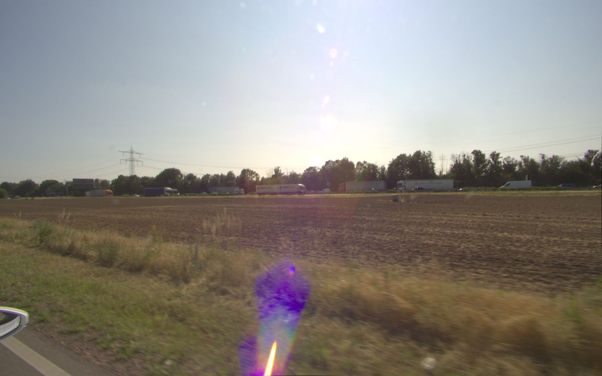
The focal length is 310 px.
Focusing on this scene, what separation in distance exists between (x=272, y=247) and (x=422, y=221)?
930 cm

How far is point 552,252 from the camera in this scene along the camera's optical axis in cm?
852

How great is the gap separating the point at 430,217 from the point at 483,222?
2.83 meters

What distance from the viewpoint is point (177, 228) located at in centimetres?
1564

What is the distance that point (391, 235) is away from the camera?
39.3ft

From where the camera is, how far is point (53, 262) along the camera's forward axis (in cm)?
707

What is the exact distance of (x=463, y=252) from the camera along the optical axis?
885 centimetres

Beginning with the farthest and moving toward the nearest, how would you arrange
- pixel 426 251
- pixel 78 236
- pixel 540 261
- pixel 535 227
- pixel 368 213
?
pixel 368 213 → pixel 535 227 → pixel 78 236 → pixel 426 251 → pixel 540 261

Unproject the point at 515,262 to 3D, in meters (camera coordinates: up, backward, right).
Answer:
(-1.67, -7.76, 5.40)

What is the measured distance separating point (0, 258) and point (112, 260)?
3170mm

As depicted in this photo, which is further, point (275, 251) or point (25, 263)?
point (275, 251)

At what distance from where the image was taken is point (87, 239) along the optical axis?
8566 millimetres

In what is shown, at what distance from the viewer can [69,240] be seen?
853 cm

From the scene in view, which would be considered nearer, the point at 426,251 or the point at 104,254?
the point at 104,254

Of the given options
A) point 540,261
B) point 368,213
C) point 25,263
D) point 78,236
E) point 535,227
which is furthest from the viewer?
point 368,213

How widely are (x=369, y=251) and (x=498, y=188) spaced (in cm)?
8405

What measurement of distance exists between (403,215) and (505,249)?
33.4 feet

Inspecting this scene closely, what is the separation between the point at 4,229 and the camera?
1174 cm

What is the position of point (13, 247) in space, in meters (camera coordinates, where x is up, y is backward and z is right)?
(-1.52, -9.07, -8.48)

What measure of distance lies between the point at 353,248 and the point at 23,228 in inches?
521

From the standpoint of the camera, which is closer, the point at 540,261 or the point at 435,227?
the point at 540,261

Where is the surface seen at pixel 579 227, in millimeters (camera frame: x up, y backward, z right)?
(-1480, -14253, 12866)

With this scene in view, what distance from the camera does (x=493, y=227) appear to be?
1412cm
